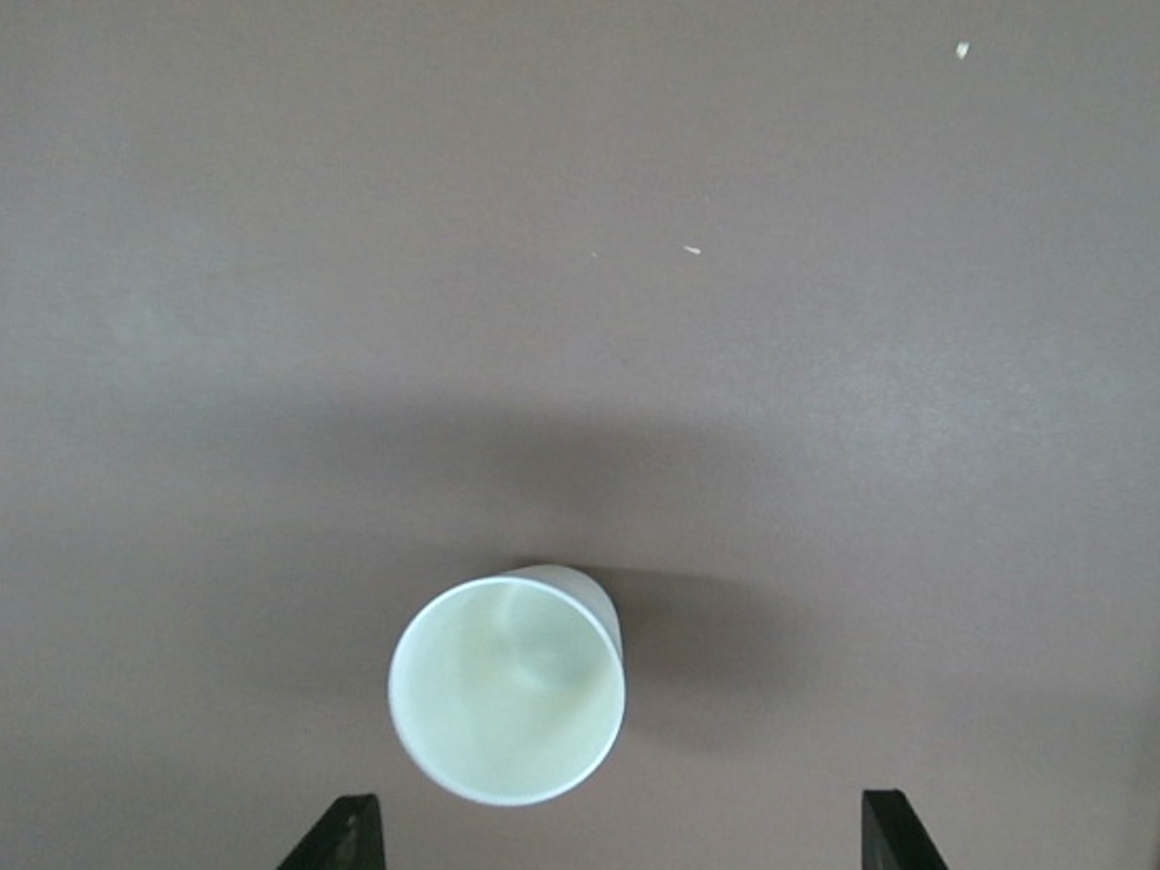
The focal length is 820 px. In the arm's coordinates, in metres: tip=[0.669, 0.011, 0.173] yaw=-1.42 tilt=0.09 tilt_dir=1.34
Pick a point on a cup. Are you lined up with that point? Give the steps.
Cup: pixel (509, 663)
Going straight down, the gripper lands at: (681, 617)
Gap right in the picture ≈ -0.072 m
Gap up in the picture ≈ -0.019 m
Picture right, in the arm's axes = (cos(yaw), sin(yaw)) = (cos(-1.42), sin(-1.42)) = (0.150, -0.989)
Picture up, in the arm's axes = (-sin(yaw), cos(yaw)) = (0.989, 0.150)
Move = gap right × picture right + gap up × picture up = -0.072 × (0.150, -0.989) + (-0.019) × (0.989, 0.150) = (-0.030, 0.068) m
Target = tip + move = (0.669, 0.011) + (-0.030, 0.068) = (0.639, 0.079) m
Length of the move = √((-0.030)² + 0.068²) = 0.074 m
Lined up (within 0.02 m)? 0.074 ≥ 0.02, so no
